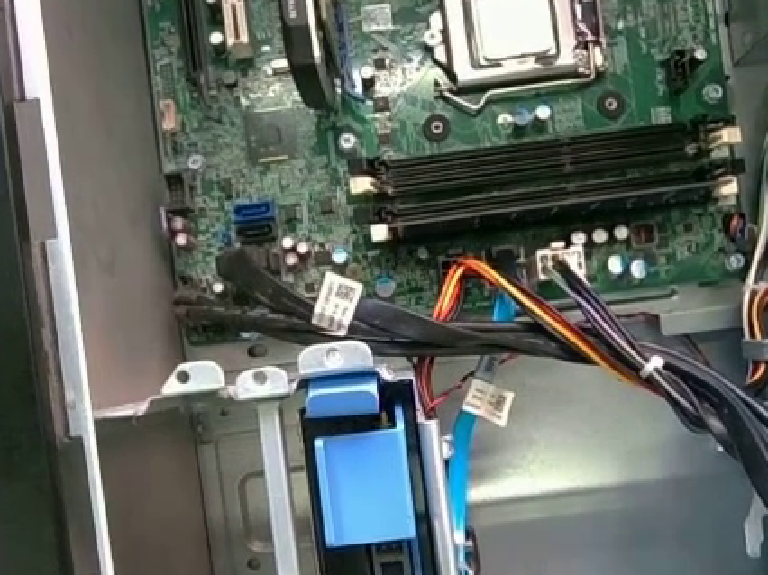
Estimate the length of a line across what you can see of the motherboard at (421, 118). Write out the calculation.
True span: about 24.6 cm
Edges: (154, 118), (731, 118)
Span in the image = 731 - 154 = 577 px
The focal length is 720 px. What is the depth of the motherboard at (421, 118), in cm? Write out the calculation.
Distance = focal length * true span / span in the image = 720 * 24.6 / 577 = 30.7 cm
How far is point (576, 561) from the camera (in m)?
0.325
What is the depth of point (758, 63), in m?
0.313
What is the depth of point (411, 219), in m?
0.294
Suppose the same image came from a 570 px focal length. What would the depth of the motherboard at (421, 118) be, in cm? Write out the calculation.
Distance = focal length * true span / span in the image = 570 * 24.6 / 577 = 24.3 cm
